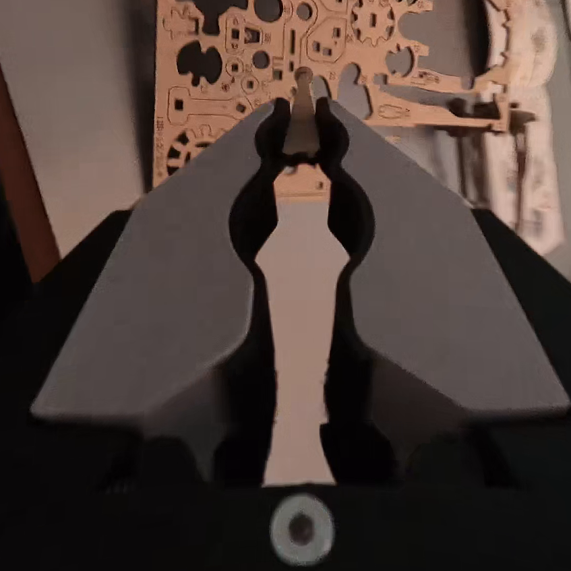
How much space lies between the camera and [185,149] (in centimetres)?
20.9

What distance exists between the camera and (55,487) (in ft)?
0.214

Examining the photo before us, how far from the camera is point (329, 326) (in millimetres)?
293

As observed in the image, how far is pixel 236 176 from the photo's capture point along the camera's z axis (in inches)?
4.01

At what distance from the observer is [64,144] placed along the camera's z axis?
184 millimetres
